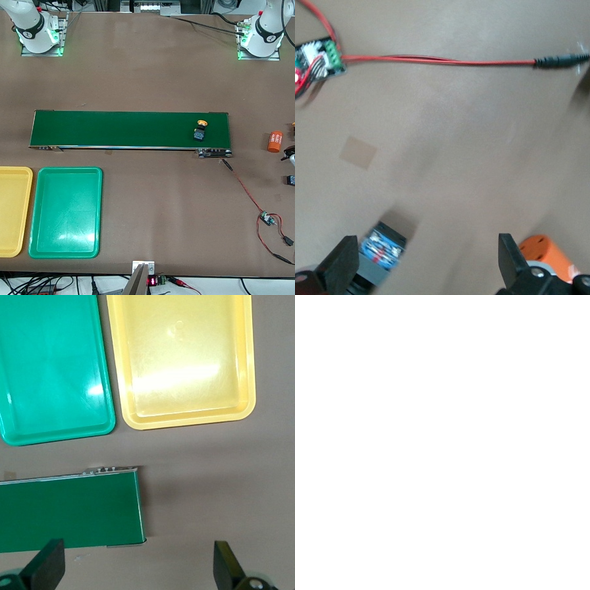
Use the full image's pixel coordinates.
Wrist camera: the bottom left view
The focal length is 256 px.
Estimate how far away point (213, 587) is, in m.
0.60
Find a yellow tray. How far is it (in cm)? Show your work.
Position in the image: (179, 357)
Edge pixels: (115, 362), (253, 357)
Apparent size = √((253 - 115)² + (362 - 357)²) = 138 px
True size ≈ 26.6 cm
Depth = focal length × true size / apparent size = 256 × 26.6 / 138 = 49.3 cm
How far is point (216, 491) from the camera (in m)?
0.56
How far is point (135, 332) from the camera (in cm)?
51.0
